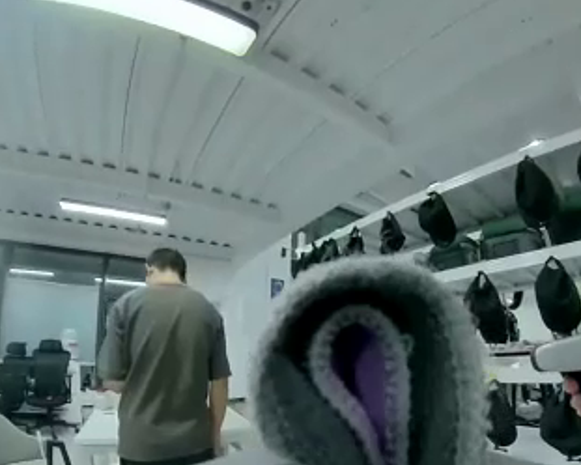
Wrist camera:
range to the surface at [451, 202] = 132.0 cm
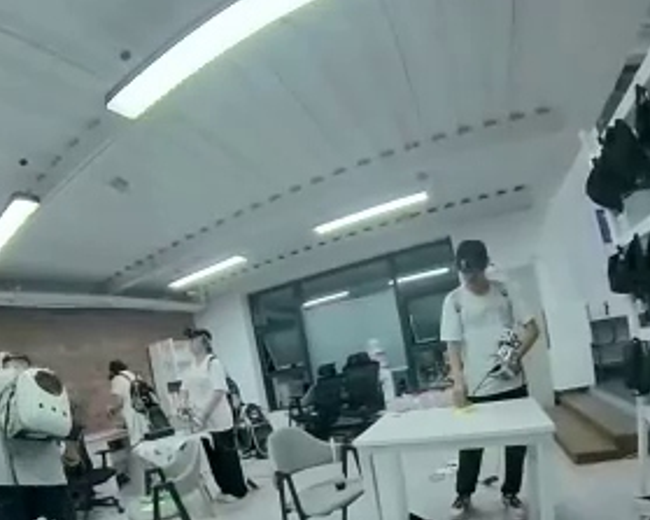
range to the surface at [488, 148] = 320.1 cm
